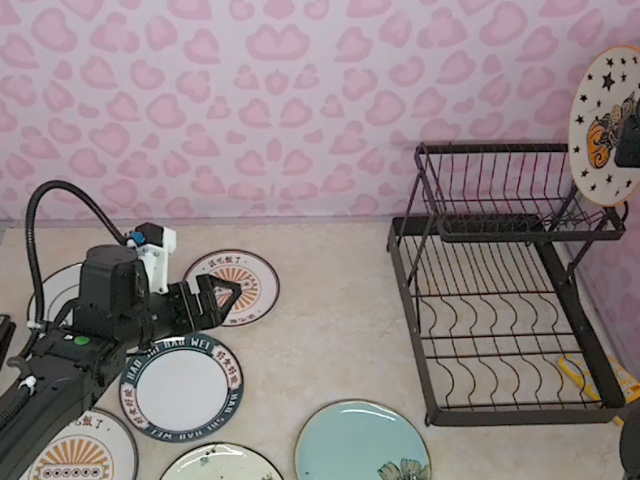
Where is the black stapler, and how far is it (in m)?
(0, 331), 1.038 m
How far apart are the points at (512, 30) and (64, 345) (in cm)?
83.8
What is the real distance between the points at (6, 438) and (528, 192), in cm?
109.9
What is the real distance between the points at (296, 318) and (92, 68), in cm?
55.1
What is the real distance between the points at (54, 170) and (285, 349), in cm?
56.4
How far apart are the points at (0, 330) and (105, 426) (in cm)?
26.9
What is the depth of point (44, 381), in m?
0.570
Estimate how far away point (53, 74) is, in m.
1.018
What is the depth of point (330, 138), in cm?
112.0
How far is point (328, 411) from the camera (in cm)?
94.4
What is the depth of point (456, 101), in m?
1.061
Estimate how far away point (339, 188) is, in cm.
120.1
